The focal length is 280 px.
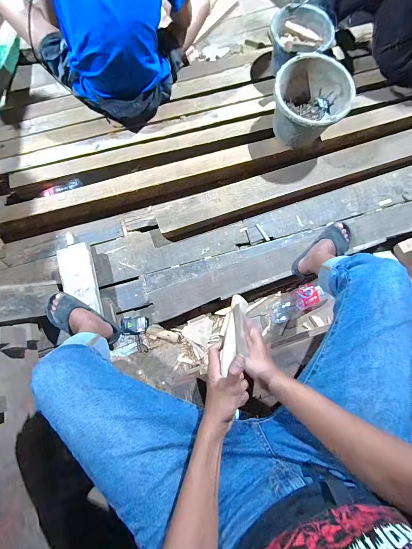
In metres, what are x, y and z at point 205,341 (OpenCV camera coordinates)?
(-0.004, 0.252, 1.053)

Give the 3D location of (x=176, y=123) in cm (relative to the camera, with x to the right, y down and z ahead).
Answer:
(-12.1, -62.7, 116.0)

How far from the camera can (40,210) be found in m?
1.072

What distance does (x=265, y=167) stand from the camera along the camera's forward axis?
1178mm

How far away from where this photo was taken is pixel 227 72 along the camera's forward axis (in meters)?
1.164

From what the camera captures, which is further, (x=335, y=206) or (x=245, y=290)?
(x=335, y=206)

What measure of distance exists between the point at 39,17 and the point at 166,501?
1383mm

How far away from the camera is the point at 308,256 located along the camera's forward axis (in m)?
0.950

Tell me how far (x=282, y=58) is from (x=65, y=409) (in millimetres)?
1311

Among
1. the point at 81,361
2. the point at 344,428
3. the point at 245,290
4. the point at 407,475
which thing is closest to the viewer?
the point at 407,475

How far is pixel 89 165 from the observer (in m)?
1.128

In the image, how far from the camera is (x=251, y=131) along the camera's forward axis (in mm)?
1160

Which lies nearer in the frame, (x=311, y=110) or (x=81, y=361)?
(x=81, y=361)

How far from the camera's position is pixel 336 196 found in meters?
1.242

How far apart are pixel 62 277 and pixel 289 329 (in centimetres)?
87.5

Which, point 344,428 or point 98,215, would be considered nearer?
point 344,428

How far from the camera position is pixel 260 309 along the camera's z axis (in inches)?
43.13

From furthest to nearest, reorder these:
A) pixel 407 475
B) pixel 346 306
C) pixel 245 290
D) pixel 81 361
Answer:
pixel 245 290 > pixel 346 306 > pixel 81 361 > pixel 407 475

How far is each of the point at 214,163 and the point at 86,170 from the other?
1.696 ft

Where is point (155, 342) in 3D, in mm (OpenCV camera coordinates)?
(-190, 256, 1056)

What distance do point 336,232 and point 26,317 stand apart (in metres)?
1.120

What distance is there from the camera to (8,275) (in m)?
1.095

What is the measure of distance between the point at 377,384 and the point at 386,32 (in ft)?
4.273
